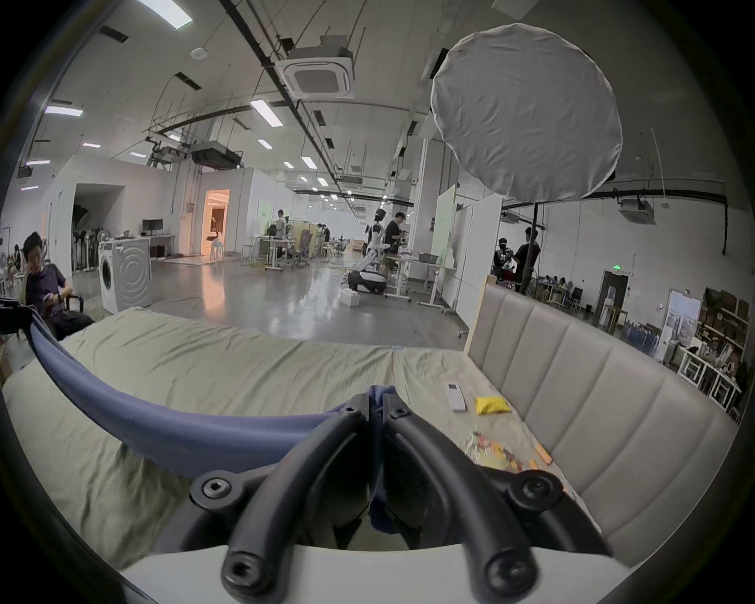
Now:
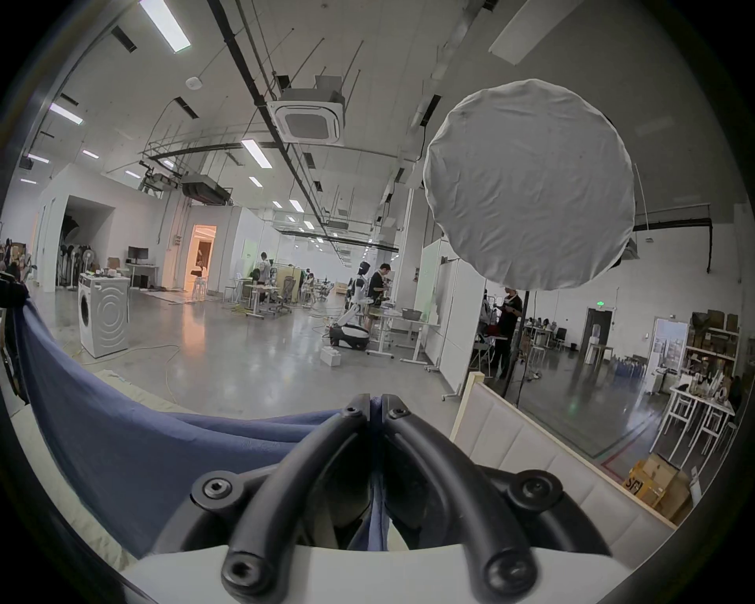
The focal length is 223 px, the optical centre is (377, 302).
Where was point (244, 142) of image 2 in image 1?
[253, 103]
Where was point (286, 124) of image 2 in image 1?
[296, 80]
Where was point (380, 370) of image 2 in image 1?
[398, 311]
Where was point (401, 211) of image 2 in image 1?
[415, 163]
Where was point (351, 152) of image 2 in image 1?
[362, 107]
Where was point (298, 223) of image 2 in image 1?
[310, 182]
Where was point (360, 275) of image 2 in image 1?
[376, 221]
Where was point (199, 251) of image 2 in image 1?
[212, 218]
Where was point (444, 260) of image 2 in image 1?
[459, 207]
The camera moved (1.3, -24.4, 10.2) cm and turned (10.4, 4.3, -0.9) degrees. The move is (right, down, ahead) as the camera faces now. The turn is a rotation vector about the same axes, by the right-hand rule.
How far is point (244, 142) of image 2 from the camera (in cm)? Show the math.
Same point in image 1: (253, 103)
Lens distortion: too large to triangulate
Depth ≈ 288.3 cm
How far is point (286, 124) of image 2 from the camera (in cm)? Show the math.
Same point in image 1: (296, 80)
Lens distortion: too large to triangulate
Depth ≈ 231.6 cm
